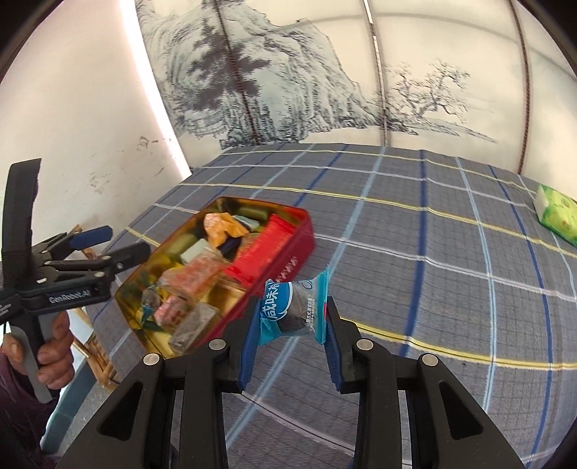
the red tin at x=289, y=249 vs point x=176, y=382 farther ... The red tin at x=289, y=249
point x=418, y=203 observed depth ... 31.6 centimetres
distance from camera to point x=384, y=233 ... 28.4 centimetres
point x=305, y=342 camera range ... 19.7 centimetres
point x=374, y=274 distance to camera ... 23.8 centimetres
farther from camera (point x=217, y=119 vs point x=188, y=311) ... Point x=217, y=119
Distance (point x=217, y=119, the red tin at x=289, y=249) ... 84.6 centimetres
